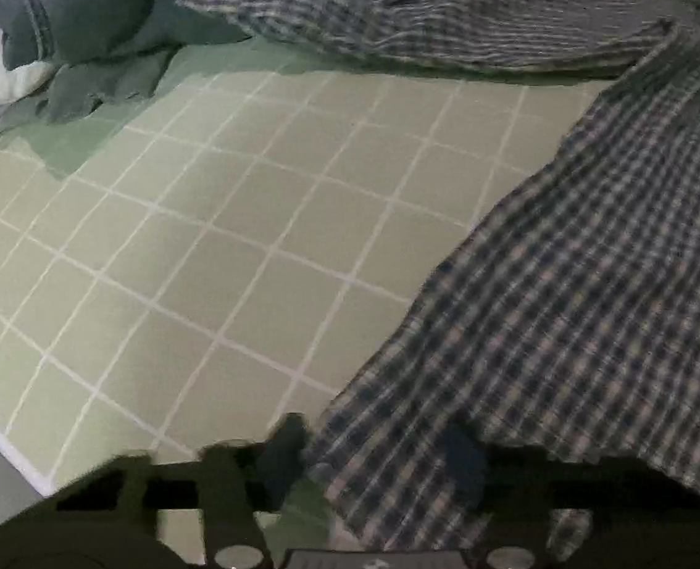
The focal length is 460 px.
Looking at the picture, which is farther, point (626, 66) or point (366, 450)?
point (626, 66)

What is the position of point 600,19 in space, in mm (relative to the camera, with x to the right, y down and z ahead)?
(200, -223, 288)

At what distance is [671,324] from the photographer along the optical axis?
0.551ft

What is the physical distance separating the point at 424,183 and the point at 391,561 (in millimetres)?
190

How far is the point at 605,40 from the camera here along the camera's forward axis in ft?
0.874

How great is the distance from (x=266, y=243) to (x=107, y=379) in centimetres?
9.6

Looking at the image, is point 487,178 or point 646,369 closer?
point 646,369

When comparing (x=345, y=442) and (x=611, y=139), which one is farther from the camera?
(x=611, y=139)

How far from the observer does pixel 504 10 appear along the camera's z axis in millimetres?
296

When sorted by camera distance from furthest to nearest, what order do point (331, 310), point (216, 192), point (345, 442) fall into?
point (216, 192)
point (331, 310)
point (345, 442)

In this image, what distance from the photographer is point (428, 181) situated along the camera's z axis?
22.3 cm

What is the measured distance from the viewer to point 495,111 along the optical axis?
0.250m

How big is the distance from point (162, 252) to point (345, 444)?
13.1 centimetres

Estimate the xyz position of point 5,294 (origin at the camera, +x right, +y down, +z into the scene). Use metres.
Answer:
(-0.198, 0.002, 0.207)

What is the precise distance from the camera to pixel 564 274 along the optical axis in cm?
18.3

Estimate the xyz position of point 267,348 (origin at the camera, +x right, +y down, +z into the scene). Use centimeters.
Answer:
(-3.4, 2.6, 18.3)

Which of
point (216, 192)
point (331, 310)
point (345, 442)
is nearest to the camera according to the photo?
point (345, 442)

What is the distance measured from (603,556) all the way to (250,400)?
0.144m

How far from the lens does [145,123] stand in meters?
0.266

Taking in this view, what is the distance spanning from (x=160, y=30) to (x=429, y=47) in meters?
0.190

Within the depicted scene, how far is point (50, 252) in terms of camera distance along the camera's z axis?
218mm

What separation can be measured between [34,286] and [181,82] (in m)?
0.171

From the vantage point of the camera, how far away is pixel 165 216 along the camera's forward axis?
22.3 cm
